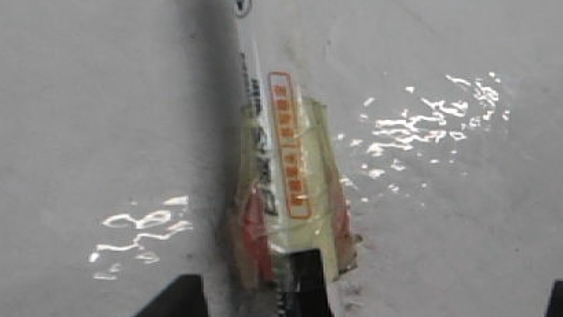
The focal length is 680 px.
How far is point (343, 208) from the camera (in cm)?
17.3
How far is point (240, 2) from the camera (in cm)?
15.6
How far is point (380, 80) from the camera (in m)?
0.201
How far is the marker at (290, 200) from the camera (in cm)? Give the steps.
Actual size ≈ 1.6 cm
Endpoints: (262, 205), (330, 195)
Size in the image = sqrt((330 - 262)^2 + (205 - 195)^2) = 69 px
Distance from the camera = focal length * actual size / size in the image = 680 * 1.6 / 69 = 15.8 cm
